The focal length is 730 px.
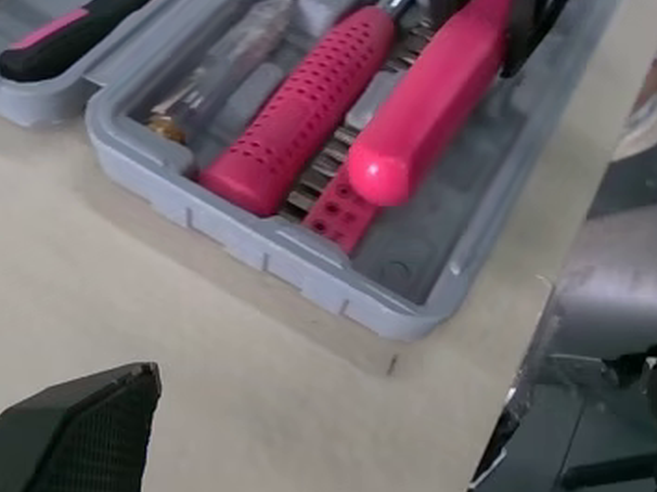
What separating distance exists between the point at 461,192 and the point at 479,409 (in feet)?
0.239

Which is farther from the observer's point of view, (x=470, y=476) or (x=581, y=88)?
(x=581, y=88)

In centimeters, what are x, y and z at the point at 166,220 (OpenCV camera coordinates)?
(-4.8, -0.7, 21.9)

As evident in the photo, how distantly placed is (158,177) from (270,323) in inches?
2.00

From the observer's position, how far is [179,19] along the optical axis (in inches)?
9.52

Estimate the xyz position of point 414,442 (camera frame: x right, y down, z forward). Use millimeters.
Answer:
(24, 55, 195)

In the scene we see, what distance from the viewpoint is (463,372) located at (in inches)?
8.27

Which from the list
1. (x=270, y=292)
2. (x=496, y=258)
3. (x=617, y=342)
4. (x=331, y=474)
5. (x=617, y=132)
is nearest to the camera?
(x=331, y=474)

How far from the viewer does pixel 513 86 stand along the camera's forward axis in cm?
26.6

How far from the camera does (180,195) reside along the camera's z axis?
0.666 feet

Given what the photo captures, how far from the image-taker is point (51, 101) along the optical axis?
0.707ft

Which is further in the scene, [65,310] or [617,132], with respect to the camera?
[617,132]

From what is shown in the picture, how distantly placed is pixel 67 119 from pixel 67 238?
0.044 m

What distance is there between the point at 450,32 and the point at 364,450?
0.125 m

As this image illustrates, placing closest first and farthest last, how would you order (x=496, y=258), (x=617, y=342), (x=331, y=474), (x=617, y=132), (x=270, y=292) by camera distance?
(x=331, y=474)
(x=270, y=292)
(x=496, y=258)
(x=617, y=132)
(x=617, y=342)

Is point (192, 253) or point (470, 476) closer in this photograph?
point (470, 476)

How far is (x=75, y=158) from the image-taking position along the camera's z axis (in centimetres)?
22.5

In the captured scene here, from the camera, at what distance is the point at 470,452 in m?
0.196

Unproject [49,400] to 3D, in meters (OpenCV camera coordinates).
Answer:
(-0.030, 0.017, 0.076)

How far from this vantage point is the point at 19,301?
0.195 m

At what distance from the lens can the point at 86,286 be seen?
0.660 feet

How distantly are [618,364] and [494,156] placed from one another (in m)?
0.219

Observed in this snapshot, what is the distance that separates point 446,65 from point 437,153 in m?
0.027
